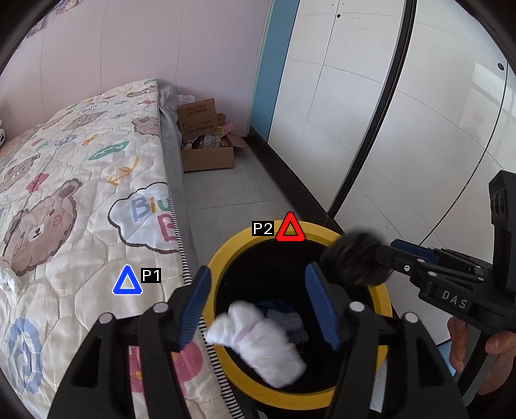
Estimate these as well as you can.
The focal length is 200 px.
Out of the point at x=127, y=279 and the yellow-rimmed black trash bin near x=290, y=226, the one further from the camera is the yellow-rimmed black trash bin near x=290, y=226.
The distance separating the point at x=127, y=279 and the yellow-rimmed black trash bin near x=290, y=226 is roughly 25 centimeters.
